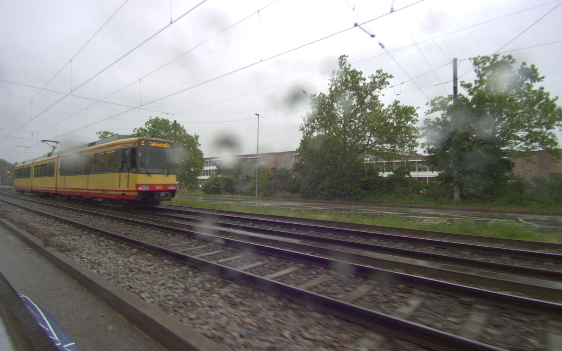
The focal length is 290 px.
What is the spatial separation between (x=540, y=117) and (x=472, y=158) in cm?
593

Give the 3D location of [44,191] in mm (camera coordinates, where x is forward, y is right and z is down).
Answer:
(24312, -19281, 1373)

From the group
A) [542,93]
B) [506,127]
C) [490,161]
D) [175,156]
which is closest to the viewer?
[175,156]

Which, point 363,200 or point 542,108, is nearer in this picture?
point 542,108

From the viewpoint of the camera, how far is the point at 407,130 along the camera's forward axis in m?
26.0

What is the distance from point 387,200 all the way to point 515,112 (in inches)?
441

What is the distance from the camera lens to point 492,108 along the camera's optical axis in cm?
2068

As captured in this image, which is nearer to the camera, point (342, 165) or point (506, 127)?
point (506, 127)

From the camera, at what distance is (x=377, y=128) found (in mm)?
24754

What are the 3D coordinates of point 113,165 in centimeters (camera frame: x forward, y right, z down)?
(1464, -818, -45)

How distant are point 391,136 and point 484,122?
7132 millimetres

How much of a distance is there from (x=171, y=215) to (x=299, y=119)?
2145 centimetres

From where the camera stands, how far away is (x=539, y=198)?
2106cm

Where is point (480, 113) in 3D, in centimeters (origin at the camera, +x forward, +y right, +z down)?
(2188, 1530, -446)

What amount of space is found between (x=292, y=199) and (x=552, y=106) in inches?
862

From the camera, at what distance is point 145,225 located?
12669 millimetres

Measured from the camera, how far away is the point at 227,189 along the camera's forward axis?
51.5 meters

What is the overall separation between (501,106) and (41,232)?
1014 inches

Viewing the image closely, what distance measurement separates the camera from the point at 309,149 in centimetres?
3059

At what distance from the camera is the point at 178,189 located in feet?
44.5

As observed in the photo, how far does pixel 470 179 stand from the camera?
22.5 metres

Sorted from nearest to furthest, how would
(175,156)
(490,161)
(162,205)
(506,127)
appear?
(162,205) < (175,156) < (506,127) < (490,161)

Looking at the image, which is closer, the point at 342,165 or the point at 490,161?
the point at 490,161
